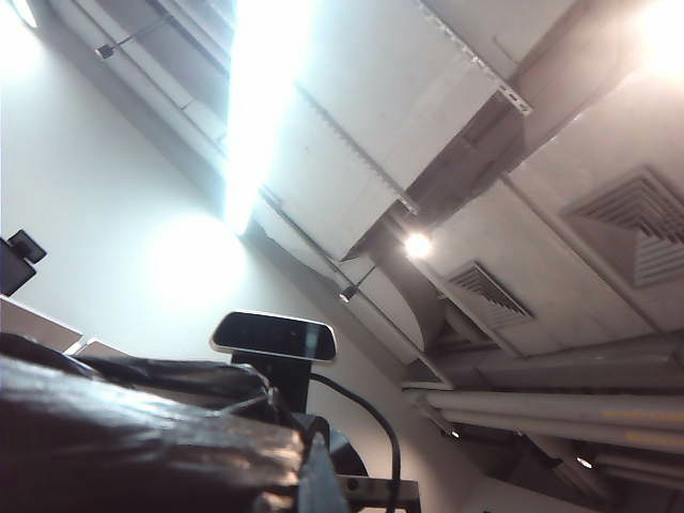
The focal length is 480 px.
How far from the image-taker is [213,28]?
394.3cm

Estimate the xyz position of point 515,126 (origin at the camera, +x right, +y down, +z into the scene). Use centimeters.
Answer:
(97.0, -77.5, 287.2)

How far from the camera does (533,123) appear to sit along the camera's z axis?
2.770m

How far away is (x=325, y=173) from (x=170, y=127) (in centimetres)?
264.8

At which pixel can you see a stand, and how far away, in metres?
(286,383), 0.280 metres

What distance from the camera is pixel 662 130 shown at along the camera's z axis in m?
2.077

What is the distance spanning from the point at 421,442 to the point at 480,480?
792 millimetres

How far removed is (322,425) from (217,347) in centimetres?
7.5

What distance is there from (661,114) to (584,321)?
161.4 centimetres

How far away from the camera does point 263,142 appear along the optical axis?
11.720 ft

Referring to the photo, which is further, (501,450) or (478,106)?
(501,450)

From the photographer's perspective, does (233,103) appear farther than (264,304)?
No

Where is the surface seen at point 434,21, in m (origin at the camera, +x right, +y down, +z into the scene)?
(0.310, -0.881, 1.818)

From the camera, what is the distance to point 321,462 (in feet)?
0.279

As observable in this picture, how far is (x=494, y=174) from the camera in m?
2.989

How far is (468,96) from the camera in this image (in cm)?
205.9

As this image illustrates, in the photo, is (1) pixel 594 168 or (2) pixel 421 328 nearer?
(1) pixel 594 168

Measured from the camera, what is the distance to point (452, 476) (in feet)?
16.918
